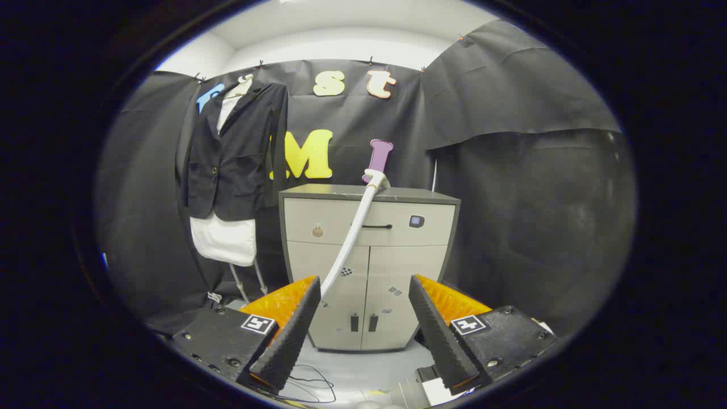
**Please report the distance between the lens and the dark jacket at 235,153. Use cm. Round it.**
45

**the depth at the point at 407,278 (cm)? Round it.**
55

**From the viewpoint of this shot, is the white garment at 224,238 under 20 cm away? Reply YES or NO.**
NO

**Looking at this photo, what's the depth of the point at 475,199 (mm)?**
676

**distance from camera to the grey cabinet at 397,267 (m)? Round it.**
0.53

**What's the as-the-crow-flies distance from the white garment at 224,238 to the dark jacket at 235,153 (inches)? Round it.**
13

